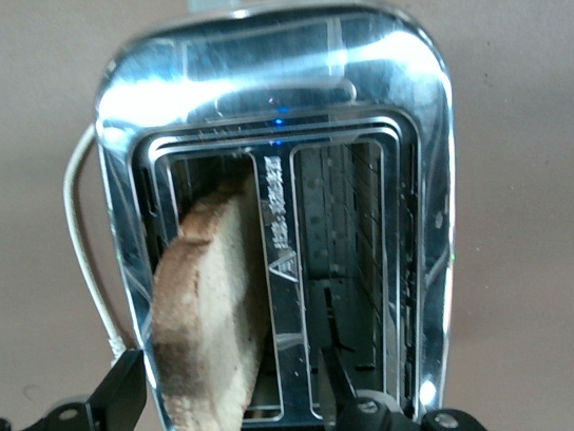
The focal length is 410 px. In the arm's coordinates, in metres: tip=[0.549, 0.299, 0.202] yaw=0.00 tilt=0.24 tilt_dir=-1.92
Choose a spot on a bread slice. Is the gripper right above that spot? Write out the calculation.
Bread slice: at (209, 302)
Spot straight below the gripper: (240, 331)
Gap right in the image ≈ -0.009 m
Gap up in the image ≈ 0.026 m
Image right, in the arm's axes = (cos(yaw), sin(yaw)) = (cos(0.00), sin(0.00)) = (1.000, 0.000)
Image up, in the arm's axes = (-sin(yaw), cos(yaw)) = (0.000, 1.000)
Move = gap right · image right + gap up · image up = -0.009 · (1.000, 0.000) + 0.026 · (0.000, 1.000) = (-0.009, 0.026) m
Target = tip + move = (0.549, 0.299) + (-0.009, 0.026) = (0.540, 0.325) m
Length of the move = √((-0.009)² + 0.026²) = 0.028 m
Lined up (within 0.02 m)? 0.028 ≥ 0.02, so no
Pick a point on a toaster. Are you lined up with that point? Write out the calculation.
Toaster: at (324, 95)
Spot straight below the gripper: (240, 331)
Gap right in the image ≈ 0.035 m
Gap up in the image ≈ 0.102 m
Image right, in the arm's axes = (cos(yaw), sin(yaw)) = (cos(0.00), sin(0.00)) = (1.000, 0.000)
Image up, in the arm's axes = (-sin(yaw), cos(yaw)) = (0.000, 1.000)
Move = gap right · image right + gap up · image up = 0.035 · (1.000, 0.000) + 0.102 · (0.000, 1.000) = (0.035, 0.102) m
Target = tip + move = (0.549, 0.299) + (0.035, 0.102) = (0.584, 0.401) m
Length of the move = √(0.035² + 0.102²) = 0.108 m
Lined up (within 0.02 m)? 0.108 ≥ 0.02, so no
